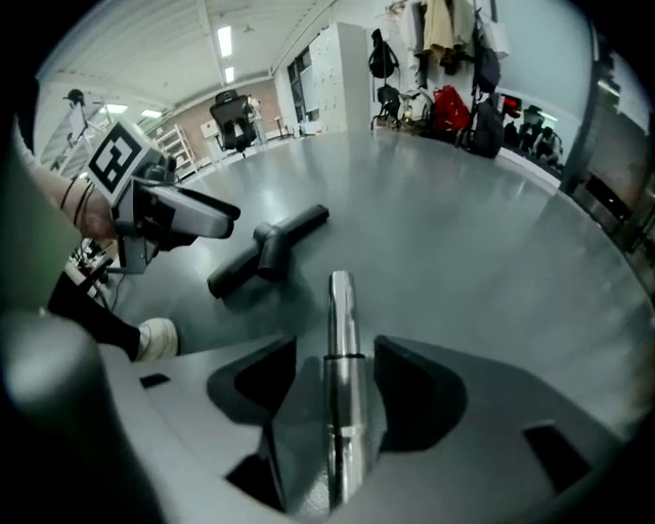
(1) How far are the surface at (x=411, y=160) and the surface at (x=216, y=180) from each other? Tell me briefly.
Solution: approx 46 in
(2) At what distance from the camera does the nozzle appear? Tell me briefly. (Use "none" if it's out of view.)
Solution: I'd estimate 8 in.
